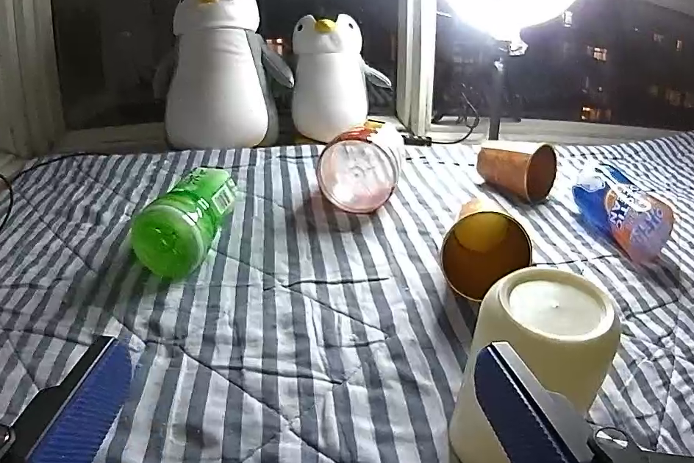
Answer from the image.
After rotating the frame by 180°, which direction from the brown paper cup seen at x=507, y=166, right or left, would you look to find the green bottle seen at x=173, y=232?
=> right
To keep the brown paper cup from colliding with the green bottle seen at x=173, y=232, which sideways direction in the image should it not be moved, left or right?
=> left
